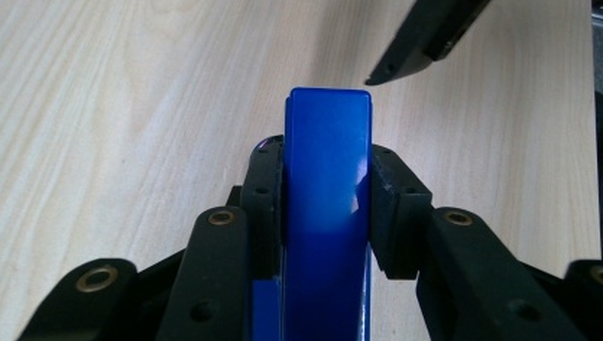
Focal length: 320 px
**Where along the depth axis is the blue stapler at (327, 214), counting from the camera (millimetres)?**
Approximately 77 mm

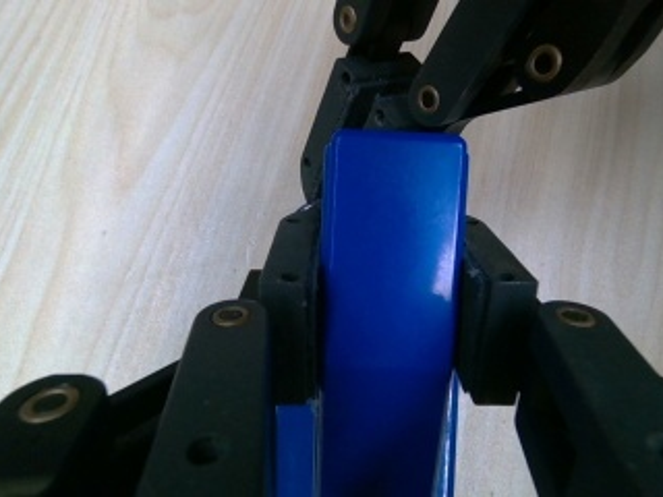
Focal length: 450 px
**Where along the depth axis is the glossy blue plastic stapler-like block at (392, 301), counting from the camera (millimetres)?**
Approximately 73 mm

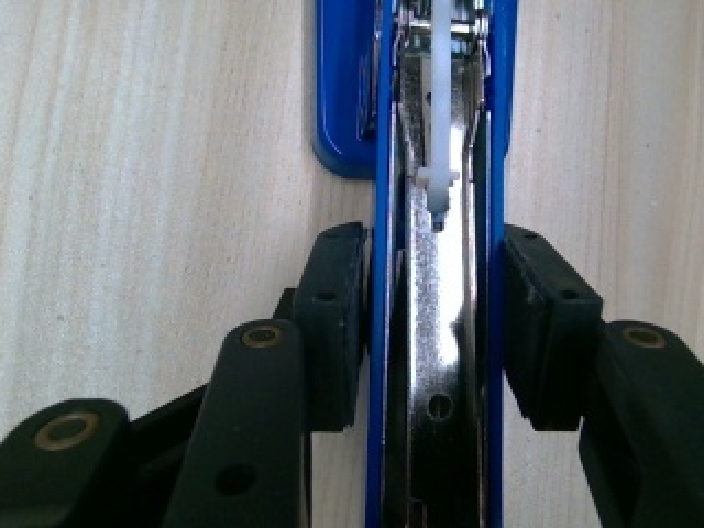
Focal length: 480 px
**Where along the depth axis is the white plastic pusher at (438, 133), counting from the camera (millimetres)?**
Approximately 83 mm

